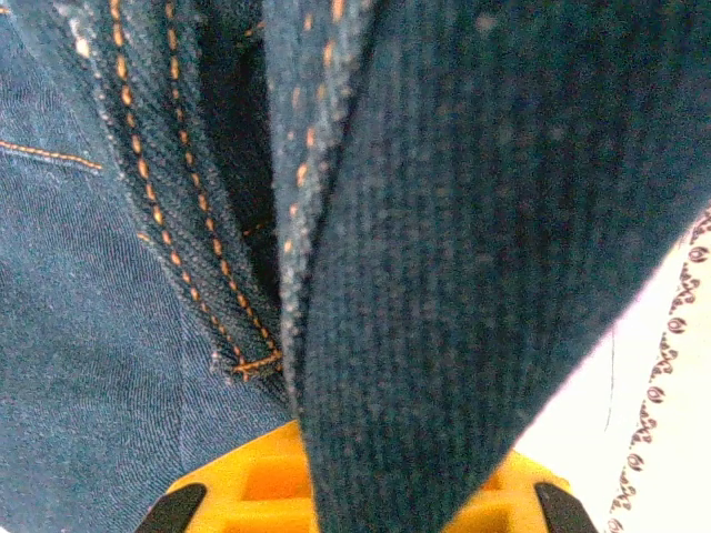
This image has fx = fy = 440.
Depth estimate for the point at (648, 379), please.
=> 30.7 centimeters.
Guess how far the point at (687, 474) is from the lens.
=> 32.5 centimeters.
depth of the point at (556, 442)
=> 29.2 centimeters.
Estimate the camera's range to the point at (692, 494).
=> 32.5 centimeters.
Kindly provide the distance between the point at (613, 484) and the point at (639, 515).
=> 4.1 centimeters.
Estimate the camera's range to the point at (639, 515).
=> 32.2 centimeters.
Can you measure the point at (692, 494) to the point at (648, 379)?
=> 10.3 centimeters.
